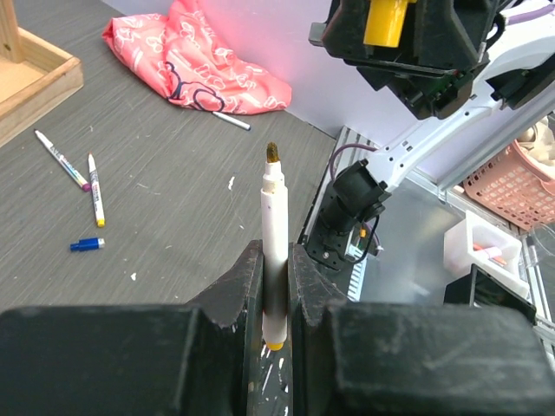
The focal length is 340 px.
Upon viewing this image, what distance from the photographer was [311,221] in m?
0.63

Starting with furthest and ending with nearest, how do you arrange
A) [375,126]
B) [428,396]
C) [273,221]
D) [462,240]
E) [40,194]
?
1. [375,126]
2. [462,240]
3. [40,194]
4. [273,221]
5. [428,396]

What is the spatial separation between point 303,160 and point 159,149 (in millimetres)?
291

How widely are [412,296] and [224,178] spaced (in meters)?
0.41

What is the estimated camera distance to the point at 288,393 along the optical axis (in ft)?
1.47

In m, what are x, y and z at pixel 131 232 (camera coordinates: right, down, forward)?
(-0.211, 0.034, 0.488)

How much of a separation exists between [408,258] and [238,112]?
459 millimetres

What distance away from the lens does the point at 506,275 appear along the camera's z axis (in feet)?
2.09

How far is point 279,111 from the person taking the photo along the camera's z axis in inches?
31.02

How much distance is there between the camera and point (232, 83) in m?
0.71

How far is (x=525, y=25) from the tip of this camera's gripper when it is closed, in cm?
37.0

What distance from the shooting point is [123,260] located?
0.46 meters

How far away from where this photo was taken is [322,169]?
73.1 cm

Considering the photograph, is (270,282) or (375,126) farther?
(375,126)

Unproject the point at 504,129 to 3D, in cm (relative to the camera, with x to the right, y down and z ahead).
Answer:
(48.5, -17.0, 71.9)

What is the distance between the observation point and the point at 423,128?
48.6 centimetres

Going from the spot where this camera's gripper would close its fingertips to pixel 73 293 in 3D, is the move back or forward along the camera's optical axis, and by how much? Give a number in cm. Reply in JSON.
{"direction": "forward", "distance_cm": 26.6}

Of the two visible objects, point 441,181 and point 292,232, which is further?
point 441,181

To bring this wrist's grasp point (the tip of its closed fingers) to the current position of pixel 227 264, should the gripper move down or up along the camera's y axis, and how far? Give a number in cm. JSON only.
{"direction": "down", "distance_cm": 6.8}

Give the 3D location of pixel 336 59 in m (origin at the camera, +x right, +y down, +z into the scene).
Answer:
(0.129, -0.331, 0.748)

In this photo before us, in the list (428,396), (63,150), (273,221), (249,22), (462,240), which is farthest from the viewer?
(249,22)

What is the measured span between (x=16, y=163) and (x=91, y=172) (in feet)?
0.32

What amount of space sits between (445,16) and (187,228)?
477mm

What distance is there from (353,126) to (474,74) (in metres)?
0.58

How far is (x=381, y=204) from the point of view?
536mm

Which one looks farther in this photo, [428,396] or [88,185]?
[88,185]

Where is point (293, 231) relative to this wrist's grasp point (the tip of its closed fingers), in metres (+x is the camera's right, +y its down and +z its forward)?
(0.030, 0.024, 0.456)
